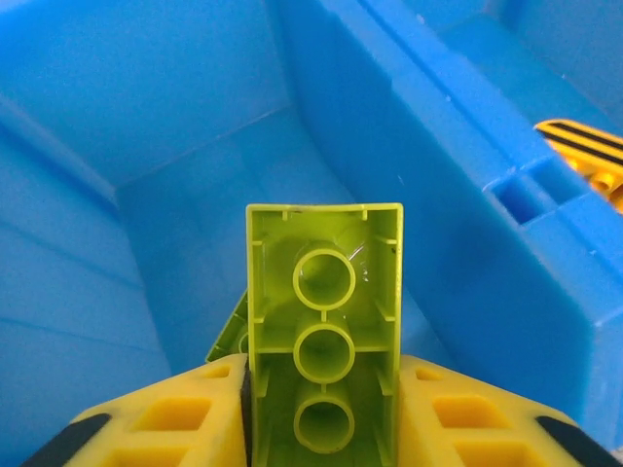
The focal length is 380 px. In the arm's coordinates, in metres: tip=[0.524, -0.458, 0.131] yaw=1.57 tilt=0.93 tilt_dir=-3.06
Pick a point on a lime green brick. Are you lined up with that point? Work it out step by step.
Lime green brick: at (323, 292)
Where the gripper would land if lowered straight down: (321, 377)
Offset right in the image ≈ 0.002 m
Offset up in the image ≈ 0.017 m
Image right, in the arm's axes = (cos(yaw), sin(yaw)) = (cos(1.57), sin(1.57)) = (0.001, 1.000)
Image up, in the arm's axes = (-sin(yaw), cos(yaw)) = (-1.000, 0.001)
Move = offset right × image right + offset up × image up = 0.002 × (0.001, 1.000) + 0.017 × (-1.000, 0.001) = (-0.017, 0.002) m
New position = tip + move = (0.524, -0.458) + (-0.017, 0.002) = (0.507, -0.456) m
Distance to move = √((-0.017)² + 0.002²) = 0.017 m
Lined up (within 0.02 m)? 0.017 < 0.02, so yes
